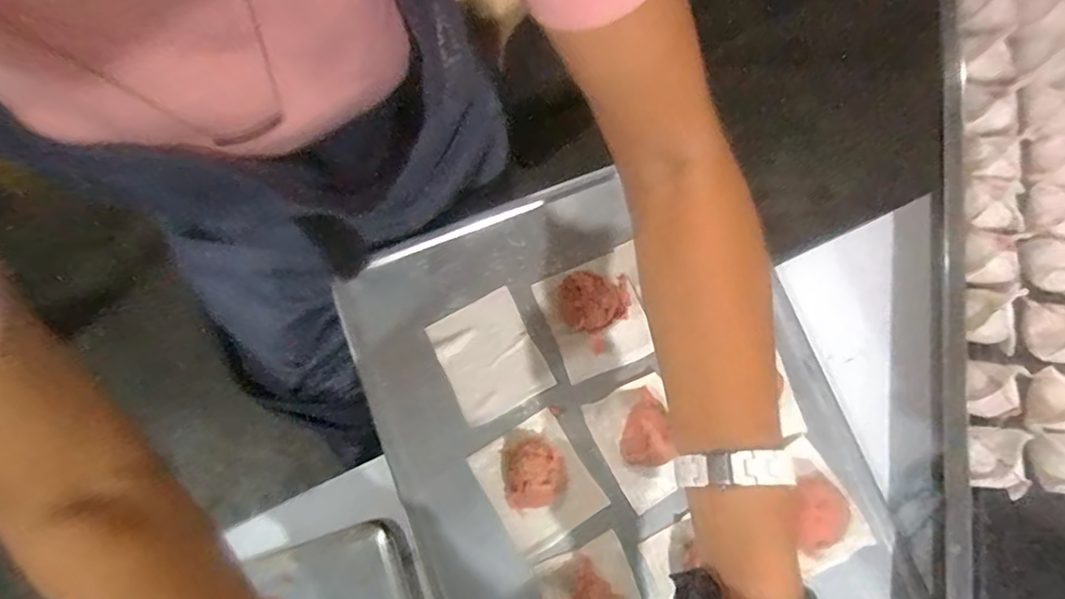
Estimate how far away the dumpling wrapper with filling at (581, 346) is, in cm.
44.1
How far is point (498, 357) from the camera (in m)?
0.448
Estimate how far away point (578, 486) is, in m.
0.403
